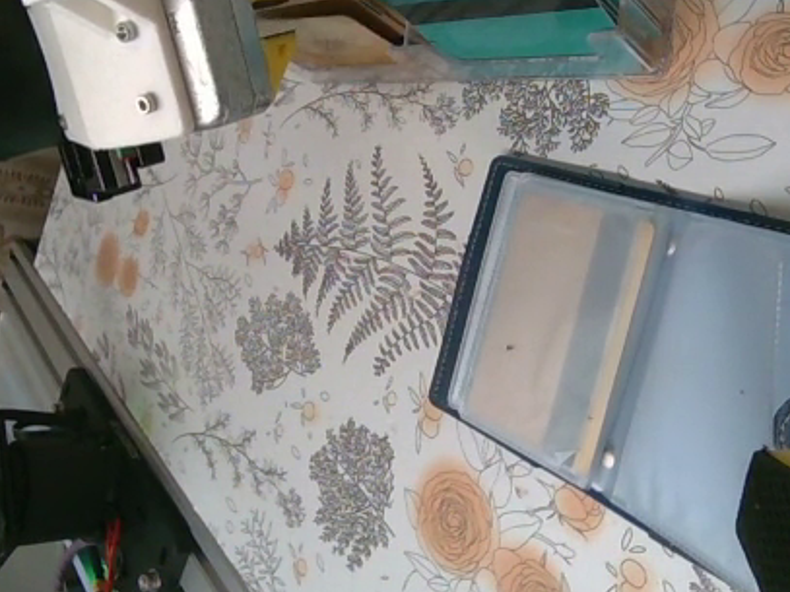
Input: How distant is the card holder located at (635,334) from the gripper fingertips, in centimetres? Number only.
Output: 17.1
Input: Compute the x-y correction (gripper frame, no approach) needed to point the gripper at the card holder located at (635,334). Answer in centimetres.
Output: right 8.7, down 6.8
